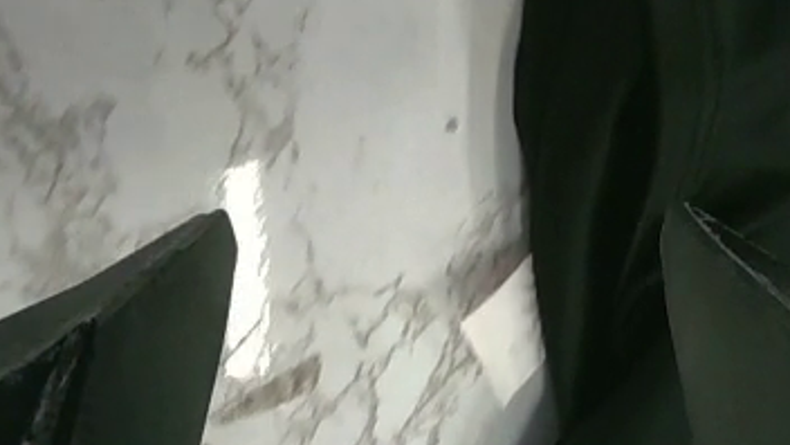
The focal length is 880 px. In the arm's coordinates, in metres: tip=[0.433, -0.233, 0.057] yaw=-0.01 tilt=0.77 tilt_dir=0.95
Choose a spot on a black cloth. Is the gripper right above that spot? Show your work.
Black cloth: at (701, 68)
Spot straight below the gripper: (343, 157)
Offset right in the image ≈ 0.065 m
Offset up in the image ≈ 0.020 m
Image right, in the arm's axes = (cos(yaw), sin(yaw)) = (cos(-0.01), sin(-0.01)) = (1.000, -0.010)
Image up, in the arm's axes = (-sin(yaw), cos(yaw)) = (0.010, 1.000)
Move = offset right · image right + offset up · image up = 0.065 · (1.000, -0.010) + 0.020 · (0.010, 1.000) = (0.065, 0.019) m
Target = tip + move = (0.433, -0.233) + (0.065, 0.019) = (0.498, -0.214) m
Length of the move = √(0.065² + 0.019²) = 0.068 m
Lined up (within 0.02 m)? 0.068 ≥ 0.02, so no
